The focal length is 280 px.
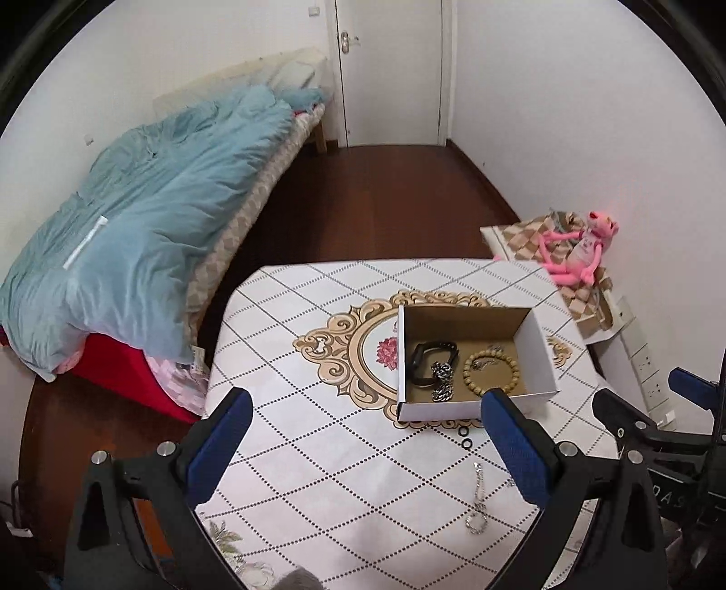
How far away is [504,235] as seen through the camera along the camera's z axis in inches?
33.85

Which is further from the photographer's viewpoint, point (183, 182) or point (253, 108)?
point (253, 108)

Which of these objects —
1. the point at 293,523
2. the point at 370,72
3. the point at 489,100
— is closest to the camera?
the point at 293,523

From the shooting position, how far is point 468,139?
1664 mm

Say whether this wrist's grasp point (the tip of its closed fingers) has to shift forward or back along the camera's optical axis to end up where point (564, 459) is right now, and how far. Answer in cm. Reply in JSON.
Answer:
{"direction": "back", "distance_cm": 7.3}

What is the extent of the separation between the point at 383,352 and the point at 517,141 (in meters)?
1.346

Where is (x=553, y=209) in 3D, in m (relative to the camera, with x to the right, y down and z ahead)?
(0.718, -0.375, 0.833)

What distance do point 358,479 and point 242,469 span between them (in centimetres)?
13.8

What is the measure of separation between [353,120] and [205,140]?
1.495m

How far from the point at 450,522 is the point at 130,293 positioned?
0.525 metres

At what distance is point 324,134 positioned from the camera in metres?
2.003

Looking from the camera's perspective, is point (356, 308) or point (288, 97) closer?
point (356, 308)

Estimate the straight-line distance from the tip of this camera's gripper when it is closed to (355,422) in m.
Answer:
0.206

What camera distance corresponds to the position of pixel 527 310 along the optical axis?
320mm

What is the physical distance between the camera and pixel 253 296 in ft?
1.457

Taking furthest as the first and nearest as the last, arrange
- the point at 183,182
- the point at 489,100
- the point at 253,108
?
the point at 489,100 → the point at 253,108 → the point at 183,182

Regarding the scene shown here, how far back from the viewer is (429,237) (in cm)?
126.1

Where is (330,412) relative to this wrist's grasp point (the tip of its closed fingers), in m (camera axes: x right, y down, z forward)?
(-0.041, 0.091, 0.188)

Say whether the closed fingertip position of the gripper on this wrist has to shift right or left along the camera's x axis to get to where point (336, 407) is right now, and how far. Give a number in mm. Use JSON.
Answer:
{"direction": "left", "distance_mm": 35}

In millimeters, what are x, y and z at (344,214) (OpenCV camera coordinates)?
(-105, -486, 1397)

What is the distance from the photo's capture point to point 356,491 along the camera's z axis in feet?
0.845

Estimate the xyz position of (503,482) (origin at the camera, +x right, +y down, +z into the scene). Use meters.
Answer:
(0.161, 0.202, 0.246)

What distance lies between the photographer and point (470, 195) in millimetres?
1524

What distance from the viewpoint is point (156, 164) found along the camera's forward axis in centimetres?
82.7

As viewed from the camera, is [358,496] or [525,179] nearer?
[358,496]

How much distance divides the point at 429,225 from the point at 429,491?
125.1cm

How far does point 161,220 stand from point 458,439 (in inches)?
22.54
